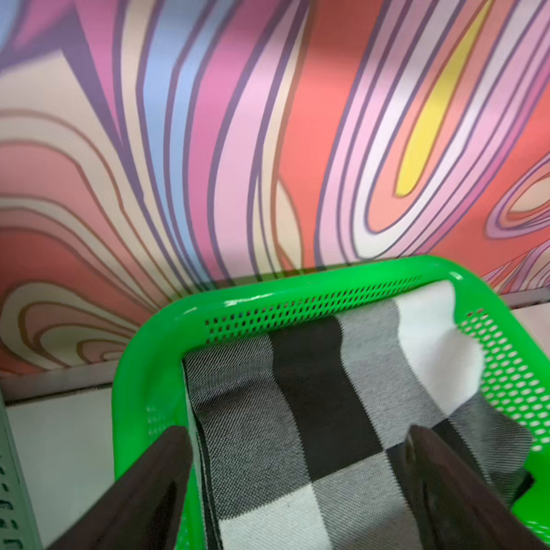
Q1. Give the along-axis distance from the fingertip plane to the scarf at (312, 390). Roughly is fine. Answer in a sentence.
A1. Along where the gripper points, the separation between its tips and the scarf at (312, 390) is 16 cm.

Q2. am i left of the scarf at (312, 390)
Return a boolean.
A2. True

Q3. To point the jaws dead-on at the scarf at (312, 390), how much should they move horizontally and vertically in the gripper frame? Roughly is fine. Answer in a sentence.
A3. The alignment correction needed for the scarf at (312, 390) in the tool frame is 2 cm to the right and 15 cm down.

